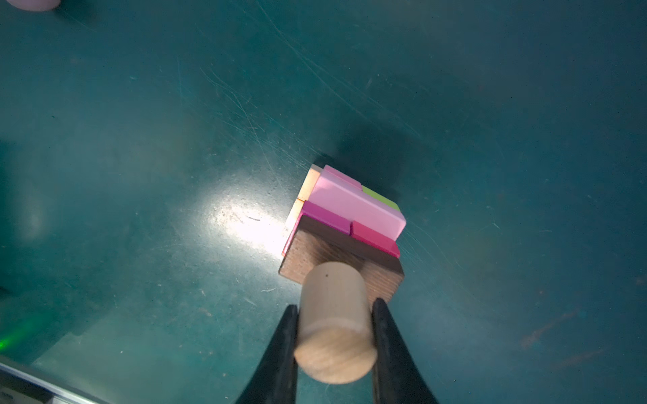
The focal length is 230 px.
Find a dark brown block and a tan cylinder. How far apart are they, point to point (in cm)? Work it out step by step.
Dark brown block: pixel (320, 244), depth ≈ 11.4 cm
Tan cylinder: pixel (335, 352), depth ≈ 7.8 cm
Difference across the image ≈ 2.6 cm
Depth difference = 11.4 − 7.8 = 3.6 cm
Total distance = √(difference across the image² + depth difference²) = √(2.6² + 3.6²) = 4.4 cm
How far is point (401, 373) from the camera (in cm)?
6.1
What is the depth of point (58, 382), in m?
0.282
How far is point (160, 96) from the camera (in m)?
0.173
